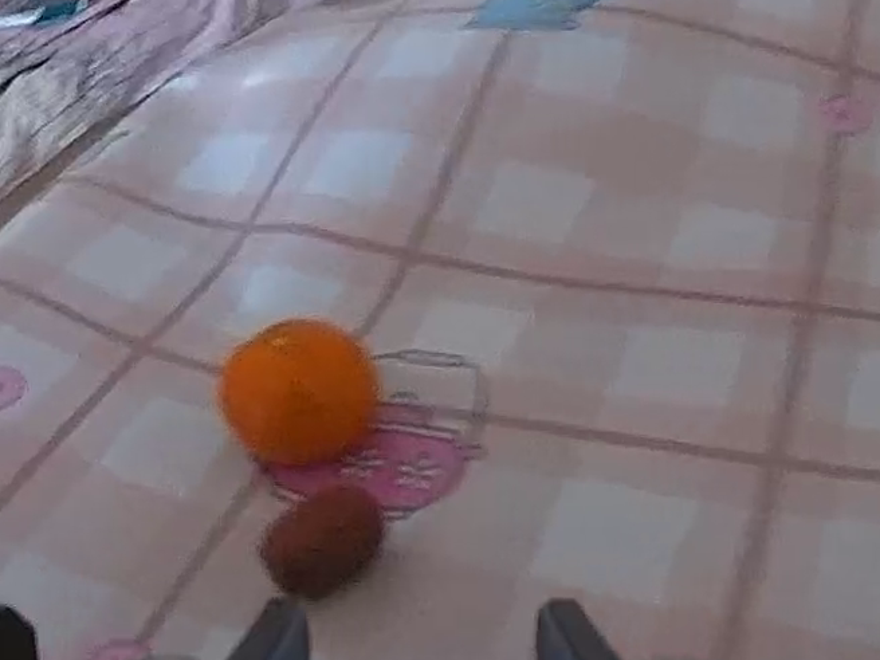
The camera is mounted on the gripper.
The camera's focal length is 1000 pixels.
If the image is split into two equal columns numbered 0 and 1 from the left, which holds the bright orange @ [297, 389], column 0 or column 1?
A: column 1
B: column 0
B: column 0

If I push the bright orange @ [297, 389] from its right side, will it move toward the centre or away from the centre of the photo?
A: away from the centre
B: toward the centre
A: away from the centre

